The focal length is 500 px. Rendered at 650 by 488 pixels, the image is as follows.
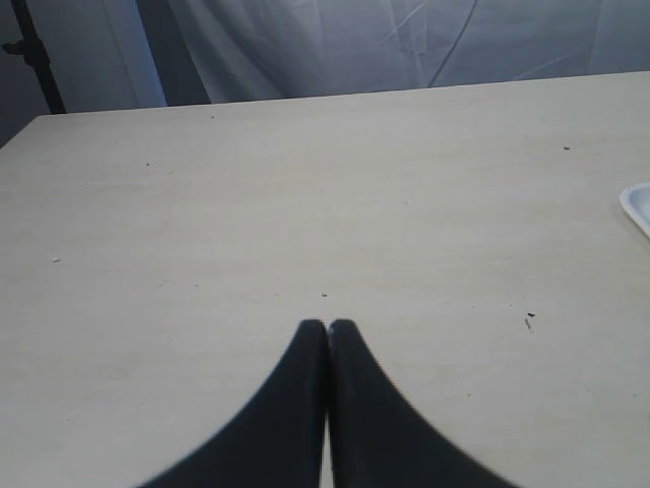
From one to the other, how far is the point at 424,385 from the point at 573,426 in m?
0.079

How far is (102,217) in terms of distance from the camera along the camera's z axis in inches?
18.44

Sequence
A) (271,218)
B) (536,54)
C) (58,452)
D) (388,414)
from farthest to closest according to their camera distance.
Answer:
(536,54) > (271,218) > (58,452) > (388,414)

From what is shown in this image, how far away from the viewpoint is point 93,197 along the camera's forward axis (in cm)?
49.6

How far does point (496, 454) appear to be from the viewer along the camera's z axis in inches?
10.18

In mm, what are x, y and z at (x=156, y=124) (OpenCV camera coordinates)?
(-208, -120, 628)

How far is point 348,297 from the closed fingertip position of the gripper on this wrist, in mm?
239

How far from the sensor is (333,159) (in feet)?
1.700

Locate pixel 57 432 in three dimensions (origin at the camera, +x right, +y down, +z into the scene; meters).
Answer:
(-0.153, 0.122, 0.291)

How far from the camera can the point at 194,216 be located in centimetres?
45.7

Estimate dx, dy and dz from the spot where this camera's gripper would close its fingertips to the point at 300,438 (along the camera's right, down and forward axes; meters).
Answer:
(-0.005, -0.002, -0.050)

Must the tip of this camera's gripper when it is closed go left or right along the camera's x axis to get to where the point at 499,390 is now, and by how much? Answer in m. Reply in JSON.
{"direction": "right", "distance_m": 0.098}

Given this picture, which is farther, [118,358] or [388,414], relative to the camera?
[118,358]

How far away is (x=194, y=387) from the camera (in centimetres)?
30.8

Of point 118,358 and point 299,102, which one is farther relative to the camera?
point 299,102

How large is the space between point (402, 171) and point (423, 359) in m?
0.224

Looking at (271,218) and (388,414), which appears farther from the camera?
(271,218)

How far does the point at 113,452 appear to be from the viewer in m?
0.278

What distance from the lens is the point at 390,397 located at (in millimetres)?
83

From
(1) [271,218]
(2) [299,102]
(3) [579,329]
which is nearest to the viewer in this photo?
(3) [579,329]

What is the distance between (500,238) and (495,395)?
144 mm

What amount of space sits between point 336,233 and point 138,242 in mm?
171

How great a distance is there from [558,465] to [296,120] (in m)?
0.453

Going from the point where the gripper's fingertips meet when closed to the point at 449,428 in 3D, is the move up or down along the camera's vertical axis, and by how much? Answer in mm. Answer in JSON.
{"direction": "down", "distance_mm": 80}

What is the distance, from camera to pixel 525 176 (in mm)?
460

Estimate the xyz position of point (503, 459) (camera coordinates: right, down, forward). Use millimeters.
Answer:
(91, 121, 256)

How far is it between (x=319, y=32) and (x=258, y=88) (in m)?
0.186
